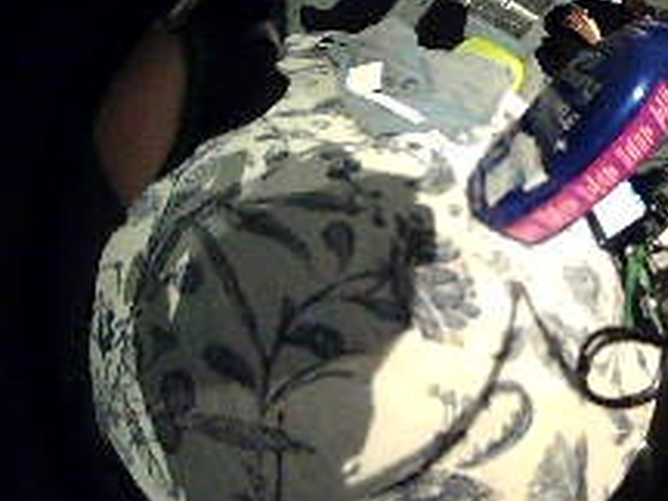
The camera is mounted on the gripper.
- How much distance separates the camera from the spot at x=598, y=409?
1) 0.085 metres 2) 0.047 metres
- 1
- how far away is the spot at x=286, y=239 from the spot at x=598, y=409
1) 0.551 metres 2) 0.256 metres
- 2
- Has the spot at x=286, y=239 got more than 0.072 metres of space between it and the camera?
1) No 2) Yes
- 2
